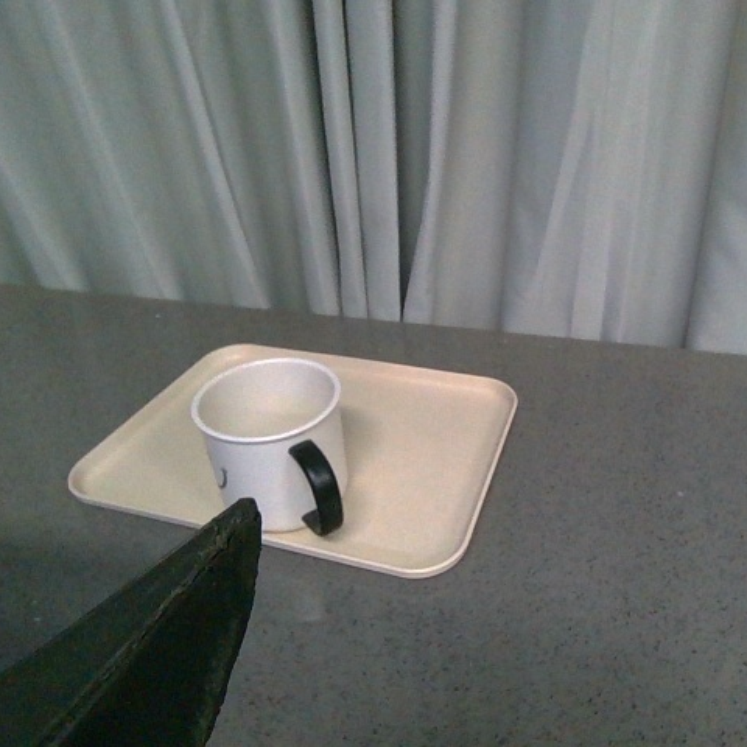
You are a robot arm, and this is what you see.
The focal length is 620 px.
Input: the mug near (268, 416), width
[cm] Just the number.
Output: 8.4
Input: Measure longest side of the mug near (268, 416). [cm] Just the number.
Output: 12.0
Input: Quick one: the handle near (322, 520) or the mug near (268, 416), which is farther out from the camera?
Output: mug
